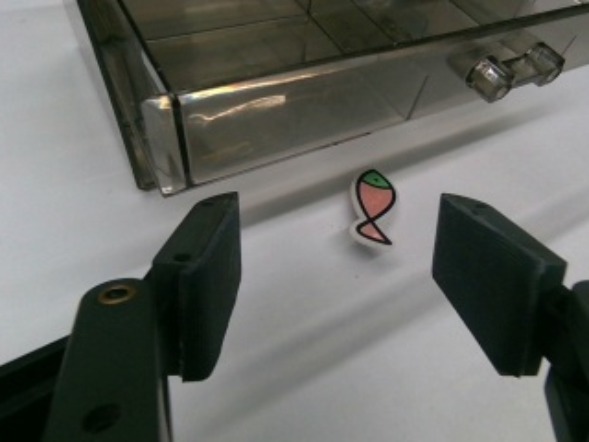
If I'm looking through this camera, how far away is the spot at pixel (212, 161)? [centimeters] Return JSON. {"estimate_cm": 9.4}
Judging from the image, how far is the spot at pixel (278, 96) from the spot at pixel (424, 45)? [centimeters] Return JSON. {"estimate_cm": 4.3}
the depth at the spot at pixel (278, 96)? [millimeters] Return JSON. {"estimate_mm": 92}
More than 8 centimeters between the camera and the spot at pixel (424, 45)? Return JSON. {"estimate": true}
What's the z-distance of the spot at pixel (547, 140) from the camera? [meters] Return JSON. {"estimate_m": 0.239}
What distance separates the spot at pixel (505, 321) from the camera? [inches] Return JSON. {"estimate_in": 3.1}
